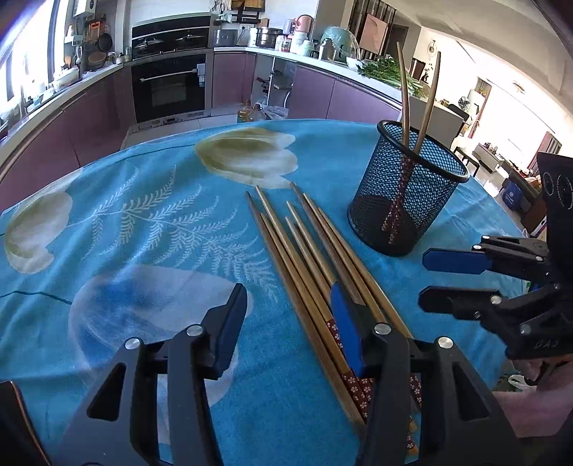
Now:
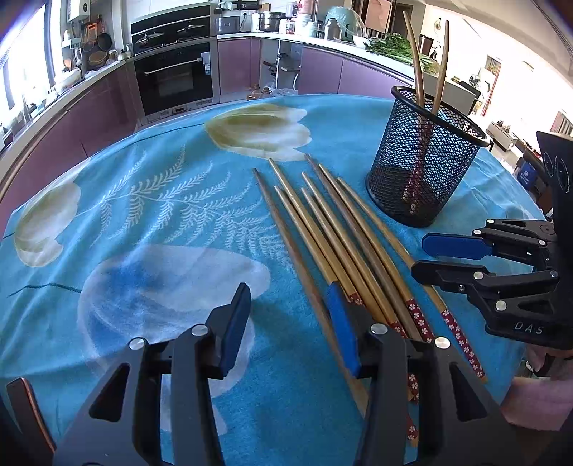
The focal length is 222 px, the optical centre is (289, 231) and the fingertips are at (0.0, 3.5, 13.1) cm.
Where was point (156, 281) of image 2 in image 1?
[145, 300]
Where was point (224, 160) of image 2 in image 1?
[212, 183]
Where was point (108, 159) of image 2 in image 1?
[100, 172]
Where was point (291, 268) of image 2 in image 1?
[273, 294]
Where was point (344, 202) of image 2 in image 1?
[325, 232]
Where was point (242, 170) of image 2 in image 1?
[229, 195]
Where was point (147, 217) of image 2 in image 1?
[137, 236]
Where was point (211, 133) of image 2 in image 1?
[201, 155]
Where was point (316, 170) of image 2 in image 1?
[300, 199]
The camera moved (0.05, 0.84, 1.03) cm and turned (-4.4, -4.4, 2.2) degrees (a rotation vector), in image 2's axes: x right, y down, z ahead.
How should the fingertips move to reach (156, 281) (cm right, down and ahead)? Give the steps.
Match in image 1: (145, 300)
Lens distortion: too large to triangulate
Estimated depth ≈ 12.5 cm
Right of the camera ≈ -8.8 cm
Down from the camera ≈ 3.3 cm
From the fingertips = (right, down, depth) - fingertips = (-8.8, 3.3, 12.5) - (0.0, 3.5, 13.1) = (-8.8, -0.2, -0.6) cm
Is that point where the fingertips would close? no
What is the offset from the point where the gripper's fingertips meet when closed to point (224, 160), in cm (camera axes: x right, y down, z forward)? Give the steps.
Match in image 1: (212, 183)
Lens distortion: too large to triangulate
Estimated depth ≈ 20.5 cm
Right of the camera ≈ -6.5 cm
Down from the camera ≈ -7.1 cm
From the fingertips = (right, down, depth) - fingertips = (-6.5, -7.1, 20.5) - (0.0, 3.5, 13.1) = (-6.5, -10.6, 7.4) cm
Is that point where the fingertips would close? no
